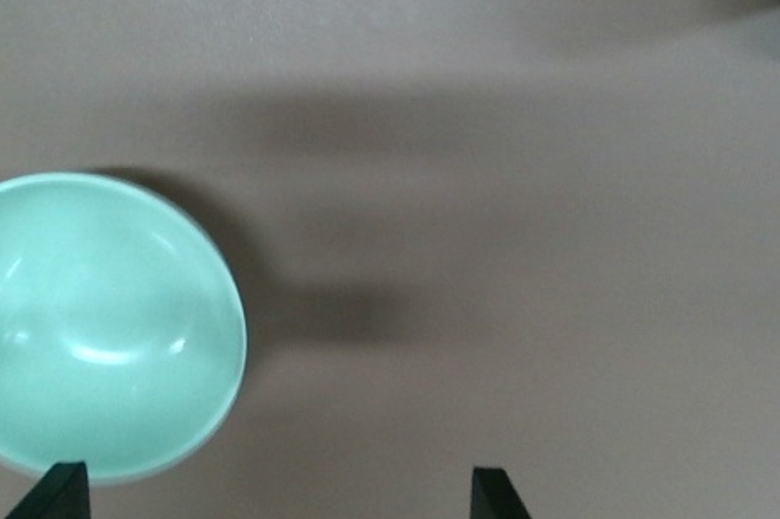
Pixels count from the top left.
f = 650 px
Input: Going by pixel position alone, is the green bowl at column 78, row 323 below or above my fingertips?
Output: In the frame, the green bowl at column 78, row 323 is above the fingertips.
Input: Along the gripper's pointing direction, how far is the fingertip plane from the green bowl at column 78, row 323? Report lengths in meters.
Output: About 0.149 meters along the axis.
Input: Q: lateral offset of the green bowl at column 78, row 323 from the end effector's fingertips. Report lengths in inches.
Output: I'd say 4.2 inches left.
